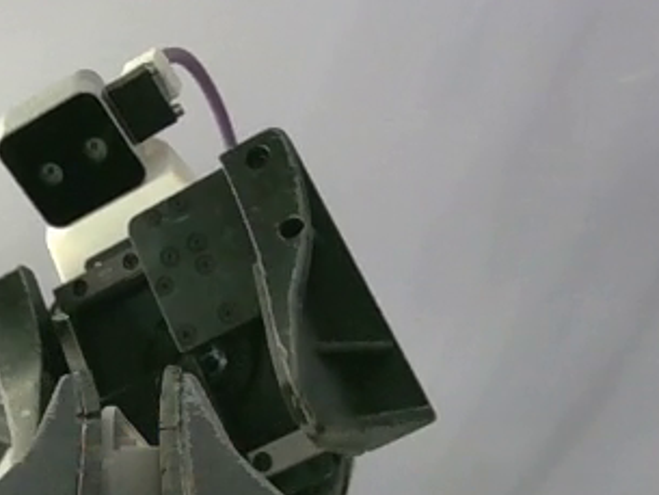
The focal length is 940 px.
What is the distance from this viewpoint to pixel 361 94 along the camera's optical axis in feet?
2.247

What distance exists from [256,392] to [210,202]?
0.063m

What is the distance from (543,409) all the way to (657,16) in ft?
0.987

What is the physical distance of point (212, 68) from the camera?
678 millimetres

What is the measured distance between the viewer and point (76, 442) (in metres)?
0.105

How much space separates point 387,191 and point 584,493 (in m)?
0.304

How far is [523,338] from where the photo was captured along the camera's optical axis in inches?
29.56

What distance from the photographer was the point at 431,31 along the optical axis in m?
0.670

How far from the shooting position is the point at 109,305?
1.033 ft

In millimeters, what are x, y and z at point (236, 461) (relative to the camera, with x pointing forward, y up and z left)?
(104, -24, 10)

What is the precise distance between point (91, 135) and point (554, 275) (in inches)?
19.15

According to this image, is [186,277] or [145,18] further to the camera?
[145,18]

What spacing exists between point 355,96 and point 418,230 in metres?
0.111

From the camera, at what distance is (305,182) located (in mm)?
288

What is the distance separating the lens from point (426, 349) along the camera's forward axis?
0.757 m

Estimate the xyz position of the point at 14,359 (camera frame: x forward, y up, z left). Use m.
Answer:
(0.273, -0.034, 0.096)

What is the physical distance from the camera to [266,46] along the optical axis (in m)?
0.674

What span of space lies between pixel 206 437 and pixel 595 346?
67.7cm

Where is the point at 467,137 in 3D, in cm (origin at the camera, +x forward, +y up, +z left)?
(69.6, 7.8, -9.4)
